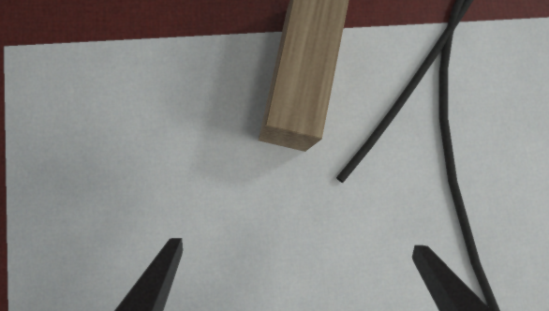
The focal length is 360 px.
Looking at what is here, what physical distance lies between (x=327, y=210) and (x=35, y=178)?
19.2cm

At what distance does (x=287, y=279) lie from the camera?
23.8 centimetres

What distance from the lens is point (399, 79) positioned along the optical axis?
0.27 m

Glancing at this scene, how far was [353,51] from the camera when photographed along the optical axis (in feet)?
0.89

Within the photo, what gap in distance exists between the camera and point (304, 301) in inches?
9.34

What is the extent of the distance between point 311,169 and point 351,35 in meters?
0.10

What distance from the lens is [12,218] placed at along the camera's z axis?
0.22 metres

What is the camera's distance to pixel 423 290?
0.818 ft

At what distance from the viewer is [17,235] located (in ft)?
0.72

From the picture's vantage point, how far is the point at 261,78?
0.26 metres

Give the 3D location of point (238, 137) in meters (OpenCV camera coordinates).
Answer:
(-0.025, -0.012, 0.248)

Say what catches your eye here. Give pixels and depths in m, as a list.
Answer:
- block (305, 62): 0.216 m

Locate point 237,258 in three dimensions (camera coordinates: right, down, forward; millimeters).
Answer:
(-24, 67, 236)
